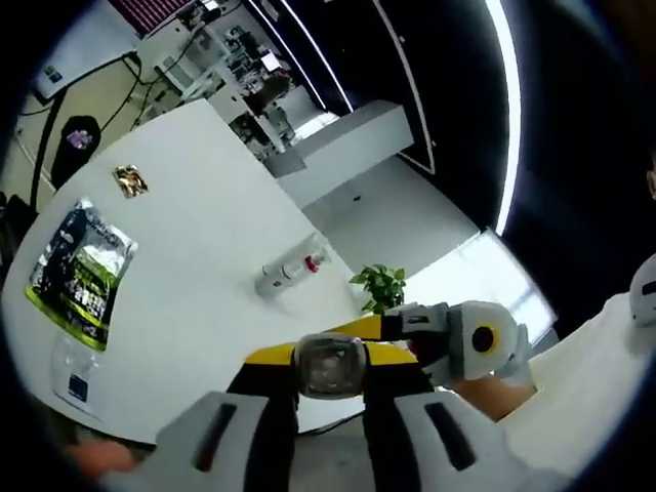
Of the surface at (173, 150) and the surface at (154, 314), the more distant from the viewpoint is the surface at (173, 150).
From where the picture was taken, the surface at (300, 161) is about 216.7 cm away.
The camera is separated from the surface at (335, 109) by 463.7 cm.
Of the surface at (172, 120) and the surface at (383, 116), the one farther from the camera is the surface at (383, 116).
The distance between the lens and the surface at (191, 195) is 38.4 cm.
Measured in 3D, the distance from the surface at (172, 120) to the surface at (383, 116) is 292.6 cm.
